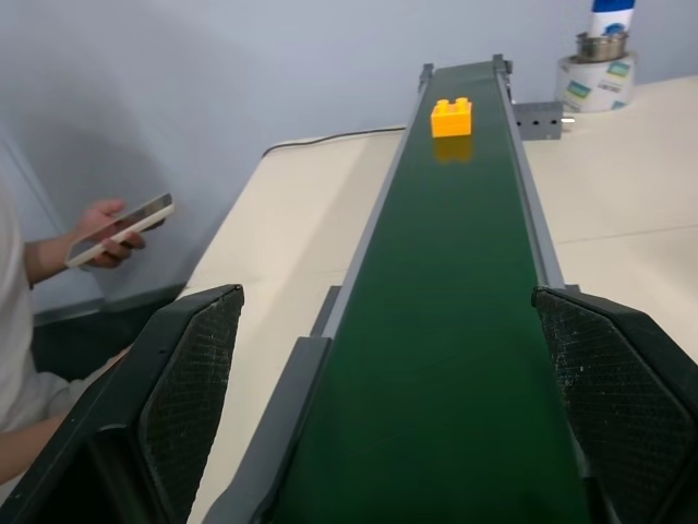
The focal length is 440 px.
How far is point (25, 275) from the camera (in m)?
0.705
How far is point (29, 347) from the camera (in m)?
0.708
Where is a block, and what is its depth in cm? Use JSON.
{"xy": [452, 119], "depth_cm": 32.5}
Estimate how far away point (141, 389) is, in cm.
6.1
